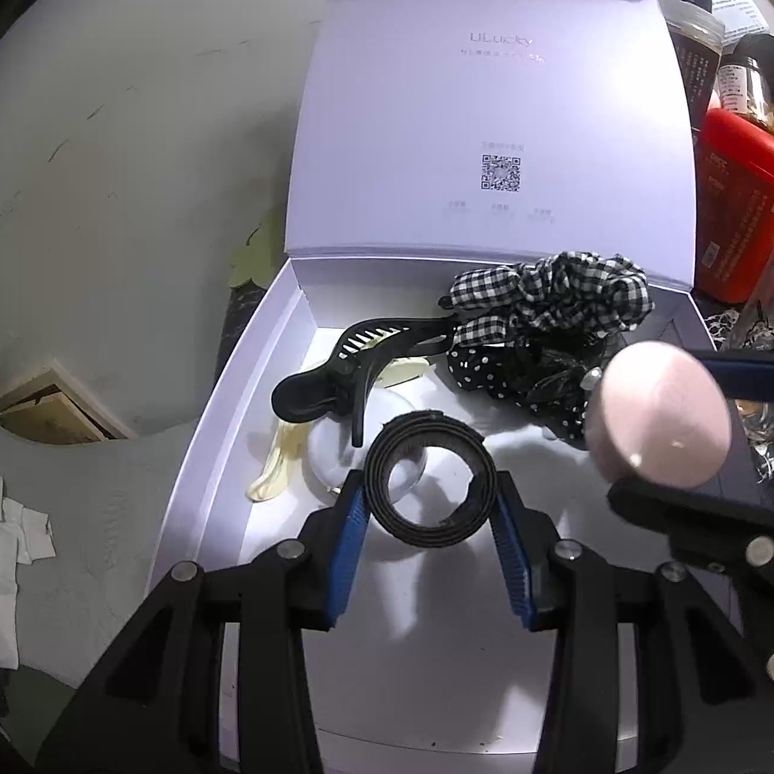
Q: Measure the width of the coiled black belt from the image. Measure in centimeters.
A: 4.2 cm.
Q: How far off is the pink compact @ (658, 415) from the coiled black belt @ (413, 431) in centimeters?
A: 7.6 cm.
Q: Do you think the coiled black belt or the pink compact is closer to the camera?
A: The pink compact.
